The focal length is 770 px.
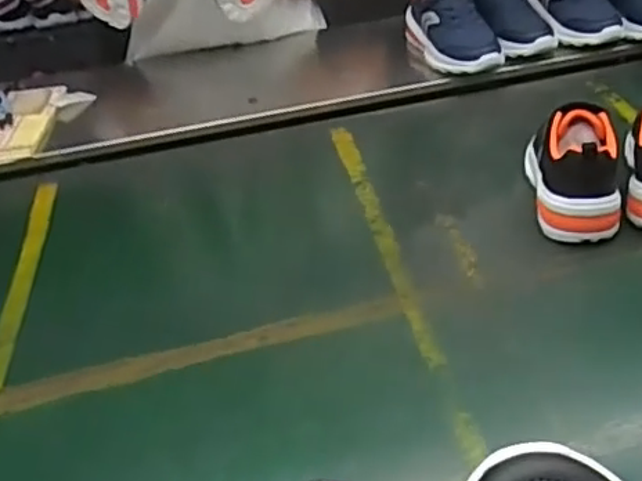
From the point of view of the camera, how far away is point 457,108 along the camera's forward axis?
3.399 feet

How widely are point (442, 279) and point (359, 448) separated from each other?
19.5cm

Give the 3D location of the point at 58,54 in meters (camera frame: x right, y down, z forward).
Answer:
(-0.657, -0.473, 2.044)

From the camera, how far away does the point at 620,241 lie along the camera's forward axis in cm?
72.2

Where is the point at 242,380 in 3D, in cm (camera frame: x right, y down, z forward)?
(-6.3, 11.5, 65.7)

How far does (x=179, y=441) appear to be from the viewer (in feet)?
2.007

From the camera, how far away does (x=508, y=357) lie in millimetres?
609

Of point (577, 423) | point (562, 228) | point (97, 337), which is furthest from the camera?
point (97, 337)

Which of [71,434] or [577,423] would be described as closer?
[577,423]

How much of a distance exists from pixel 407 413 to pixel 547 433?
0.106m

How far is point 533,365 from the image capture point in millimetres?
598

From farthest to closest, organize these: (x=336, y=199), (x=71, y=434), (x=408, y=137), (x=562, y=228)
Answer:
(x=336, y=199)
(x=408, y=137)
(x=562, y=228)
(x=71, y=434)

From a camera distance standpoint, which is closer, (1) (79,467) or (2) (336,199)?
(1) (79,467)

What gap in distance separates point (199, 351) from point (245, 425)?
9.1 cm

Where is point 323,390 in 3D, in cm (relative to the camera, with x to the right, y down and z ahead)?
(0.3, 12.1, 63.4)

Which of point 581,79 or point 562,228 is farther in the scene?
point 581,79

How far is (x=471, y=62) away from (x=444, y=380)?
21.17 inches

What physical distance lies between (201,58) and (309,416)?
819 millimetres

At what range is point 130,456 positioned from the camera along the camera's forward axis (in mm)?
601

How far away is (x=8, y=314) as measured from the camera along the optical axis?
2.519 feet

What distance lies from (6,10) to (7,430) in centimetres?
161.9

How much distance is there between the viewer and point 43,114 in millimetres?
1078

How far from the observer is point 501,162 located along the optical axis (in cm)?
87.7
